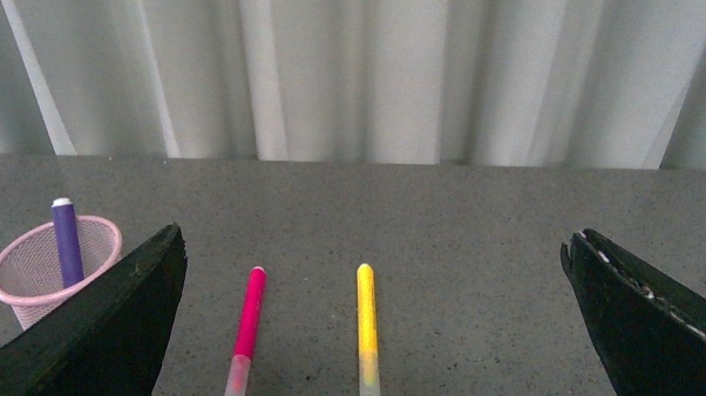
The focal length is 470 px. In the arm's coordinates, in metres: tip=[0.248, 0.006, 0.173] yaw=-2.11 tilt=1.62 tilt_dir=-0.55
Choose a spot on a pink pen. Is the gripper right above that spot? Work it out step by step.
Pink pen: pixel (256, 284)
Spot straight below the gripper: below the image
Offset right in the image ≈ -0.085 m
Offset up in the image ≈ 0.249 m
Image right, in the arm's axes = (cos(yaw), sin(yaw)) = (cos(-2.11), sin(-2.11)) = (-0.513, -0.858)
Image up, in the arm's axes = (-sin(yaw), cos(yaw)) = (0.858, -0.513)
Move = offset right · image right + offset up · image up = -0.085 · (-0.513, -0.858) + 0.249 · (0.858, -0.513) = (0.257, -0.055) m
Target = tip + move = (0.248, 0.006) + (0.257, -0.055) = (0.505, -0.049) m
Distance to move = √(0.257² + (-0.055)²) = 0.263 m
Lined up (within 0.02 m)? 0.263 ≥ 0.02, so no
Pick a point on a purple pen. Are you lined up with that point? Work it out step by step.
Purple pen: pixel (63, 213)
Spot straight below the gripper: below the image
Offset right in the image ≈ -0.221 m
Offset up in the image ≈ 0.217 m
Image right, in the arm's axes = (cos(yaw), sin(yaw)) = (cos(-2.11), sin(-2.11)) = (-0.513, -0.858)
Image up, in the arm's axes = (-sin(yaw), cos(yaw)) = (0.858, -0.513)
Move = offset right · image right + offset up · image up = -0.221 · (-0.513, -0.858) + 0.217 · (0.858, -0.513) = (0.300, 0.078) m
Target = tip + move = (0.248, 0.006) + (0.300, 0.078) = (0.548, 0.084) m
Distance to move = √(0.300² + 0.078²) = 0.310 m
Lined up (within 0.02 m)? 0.310 ≥ 0.02, so no
